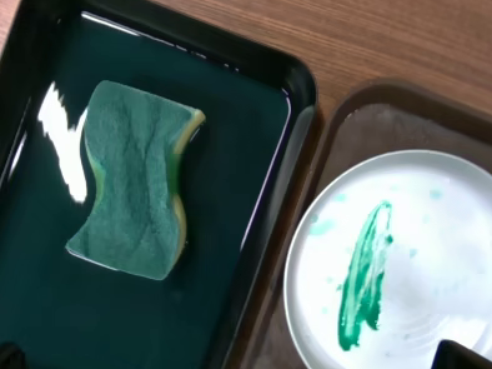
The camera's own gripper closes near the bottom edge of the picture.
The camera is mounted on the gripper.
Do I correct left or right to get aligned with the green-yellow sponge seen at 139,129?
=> Left!
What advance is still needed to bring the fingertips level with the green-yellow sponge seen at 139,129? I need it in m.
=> That'd be 0.178 m.
